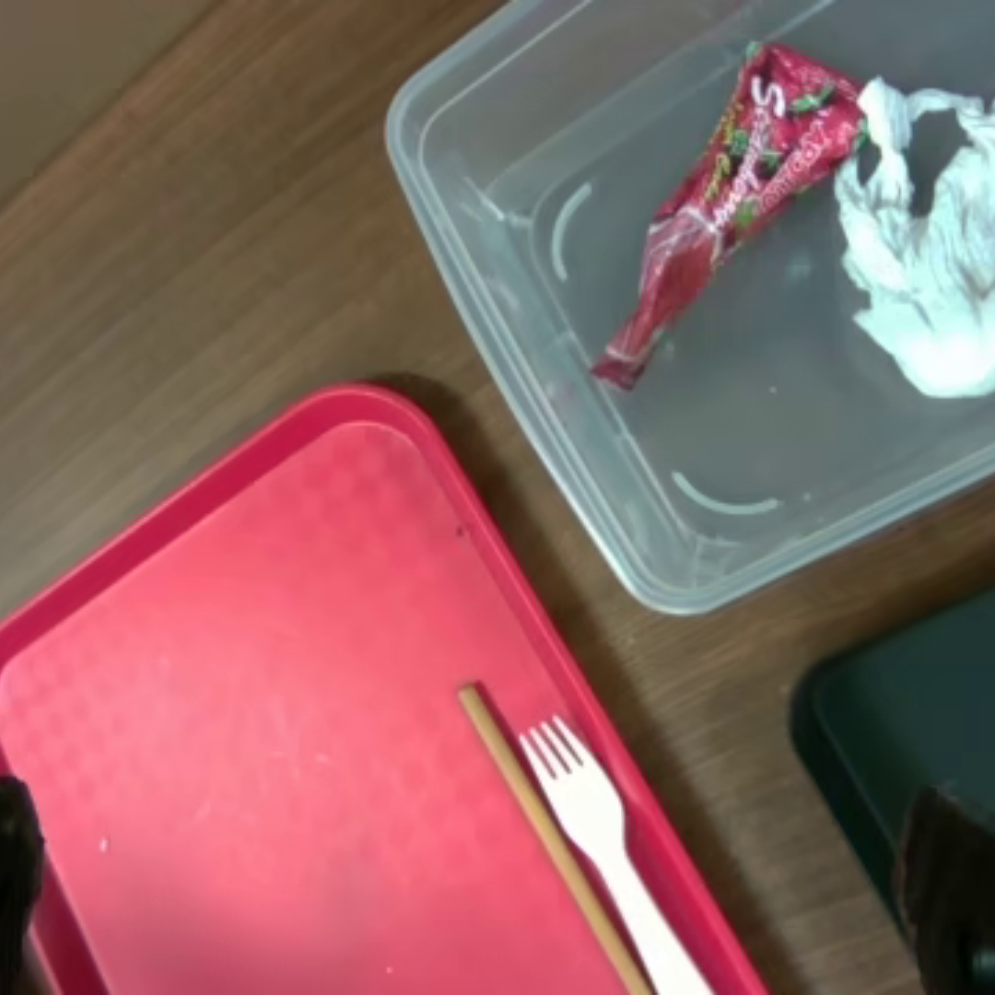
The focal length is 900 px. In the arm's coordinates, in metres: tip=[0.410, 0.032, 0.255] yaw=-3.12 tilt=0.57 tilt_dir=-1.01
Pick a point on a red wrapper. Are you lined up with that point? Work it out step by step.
Red wrapper: pixel (786, 139)
Going straight down, the gripper lands at: (683, 623)
Offset right in the picture ≈ 0.040 m
Offset up in the picture ≈ 0.177 m
Picture right, in the arm's axes = (cos(yaw), sin(yaw)) = (cos(-3.12), sin(-3.12)) = (-1.000, -0.022)
Picture up, in the arm's axes = (-sin(yaw), cos(yaw)) = (0.022, -1.000)
Move = offset right * picture right + offset up * picture up = 0.040 * (-1.000, -0.022) + 0.177 * (0.022, -1.000) = (-0.036, -0.178) m
Goal = tip + move = (0.410, 0.032) + (-0.036, -0.178) = (0.374, -0.146) m
Distance to move = sqrt((-0.036)^2 + (-0.178)^2) = 0.182 m
Lined up (within 0.02 m)? 0.182 >= 0.02, so no
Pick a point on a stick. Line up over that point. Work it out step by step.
Stick: pixel (471, 700)
Going straight down, the gripper lands at: (683, 623)
Offset right in the picture ≈ -0.085 m
Offset up in the picture ≈ -0.034 m
Picture right, in the arm's axes = (cos(yaw), sin(yaw)) = (cos(-3.12), sin(-3.12)) = (-1.000, -0.022)
Picture up, in the arm's axes = (-sin(yaw), cos(yaw)) = (0.022, -1.000)
Move = offset right * picture right + offset up * picture up = -0.085 * (-1.000, -0.022) + (-0.034) * (0.022, -1.000) = (0.084, 0.036) m
Goal = tip + move = (0.410, 0.032) + (0.084, 0.036) = (0.494, 0.068) m
Distance to move = sqrt(0.084^2 + 0.036^2) = 0.091 m
Lined up before moving (within 0.02 m)? 0.091 >= 0.02, so no
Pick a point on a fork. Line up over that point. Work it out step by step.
Fork: pixel (570, 775)
Going straight down, the gripper lands at: (683, 623)
Offset right in the picture ≈ -0.042 m
Offset up in the picture ≈ -0.060 m
Picture right, in the arm's axes = (cos(yaw), sin(yaw)) = (cos(-3.12), sin(-3.12)) = (-1.000, -0.022)
Picture up, in the arm's axes = (-sin(yaw), cos(yaw)) = (0.022, -1.000)
Move = offset right * picture right + offset up * picture up = -0.042 * (-1.000, -0.022) + (-0.060) * (0.022, -1.000) = (0.041, 0.061) m
Goal = tip + move = (0.410, 0.032) + (0.041, 0.061) = (0.451, 0.093) m
Distance to move = sqrt(0.041^2 + 0.061^2) = 0.073 m
Lined up before moving (within 0.02 m)? 0.073 >= 0.02, so no
